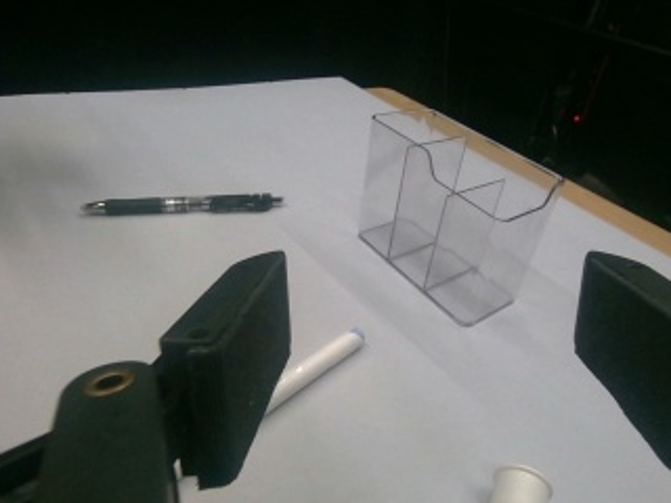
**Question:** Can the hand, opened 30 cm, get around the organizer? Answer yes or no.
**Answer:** yes

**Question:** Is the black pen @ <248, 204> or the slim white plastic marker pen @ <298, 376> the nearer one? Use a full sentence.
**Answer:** For the black pen @ <248, 204> versus the slim white plastic marker pen @ <298, 376>, closer to the camera is the slim white plastic marker pen.

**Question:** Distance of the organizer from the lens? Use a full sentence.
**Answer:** In this image, the depth of the organizer is roughly 27.5 cm.

